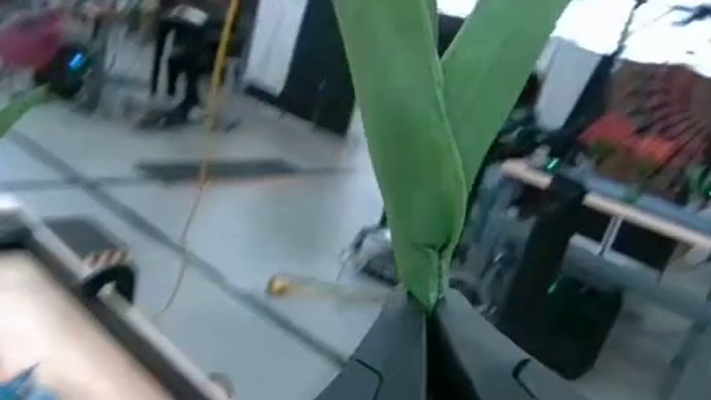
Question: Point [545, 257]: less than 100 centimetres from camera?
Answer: no

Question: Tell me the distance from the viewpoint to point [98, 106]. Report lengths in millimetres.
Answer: 5050

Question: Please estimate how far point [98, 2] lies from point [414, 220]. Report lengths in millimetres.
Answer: 5822

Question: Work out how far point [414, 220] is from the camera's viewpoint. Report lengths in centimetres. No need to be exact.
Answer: 10

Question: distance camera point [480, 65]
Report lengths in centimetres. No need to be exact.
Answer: 11

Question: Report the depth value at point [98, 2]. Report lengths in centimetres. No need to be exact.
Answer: 507

